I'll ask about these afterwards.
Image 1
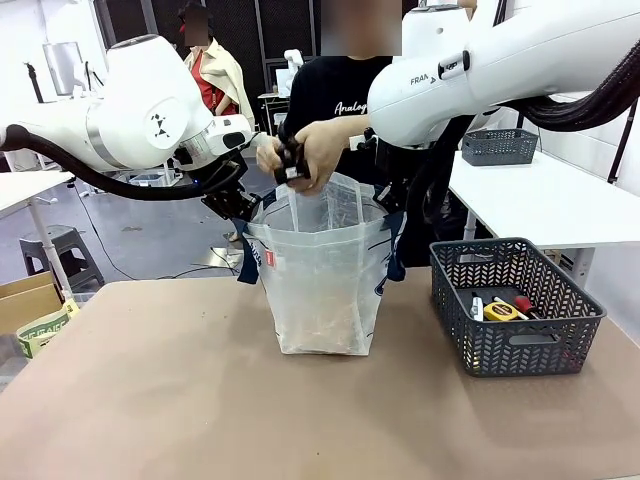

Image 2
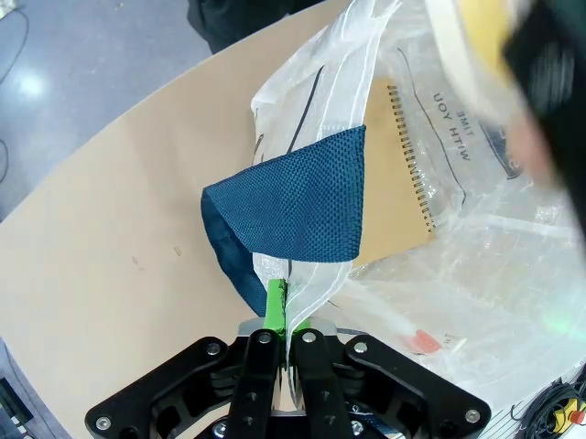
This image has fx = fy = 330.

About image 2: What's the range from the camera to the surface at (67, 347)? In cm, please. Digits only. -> 38.5
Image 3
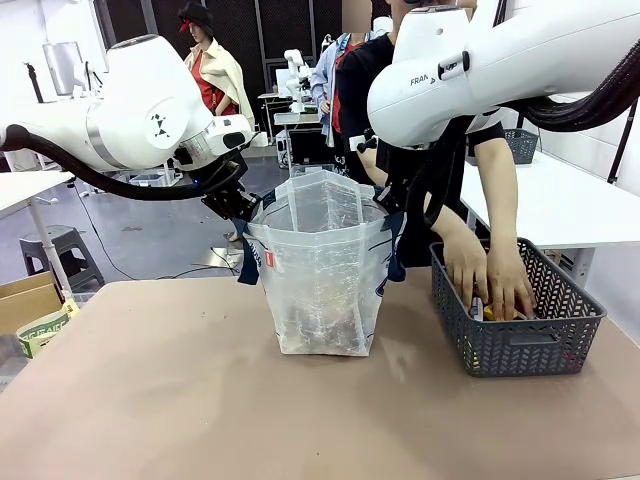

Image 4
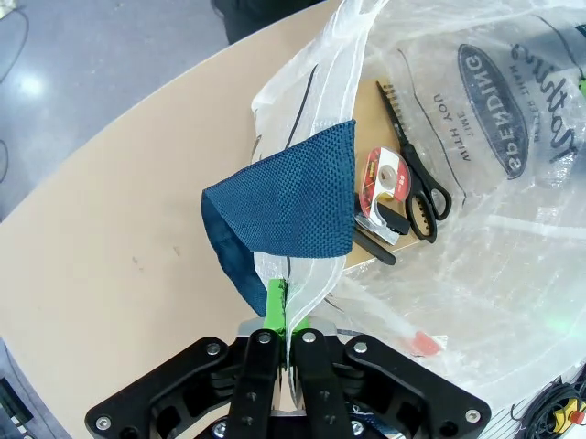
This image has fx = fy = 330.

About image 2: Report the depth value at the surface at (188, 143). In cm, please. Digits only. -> 38.8
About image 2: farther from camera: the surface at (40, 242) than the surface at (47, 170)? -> No.
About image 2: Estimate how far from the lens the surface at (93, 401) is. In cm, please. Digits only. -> 39.0
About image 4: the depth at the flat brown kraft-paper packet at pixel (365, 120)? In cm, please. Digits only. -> 38.5
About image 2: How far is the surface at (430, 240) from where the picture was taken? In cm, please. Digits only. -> 35.7
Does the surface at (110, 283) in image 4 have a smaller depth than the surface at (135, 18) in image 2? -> Yes.
